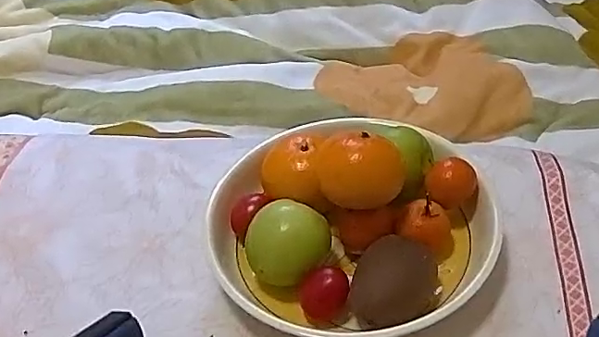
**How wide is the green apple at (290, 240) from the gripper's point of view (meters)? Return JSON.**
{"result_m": 0.055}

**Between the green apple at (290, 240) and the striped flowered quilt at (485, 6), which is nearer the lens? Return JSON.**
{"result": "green apple"}

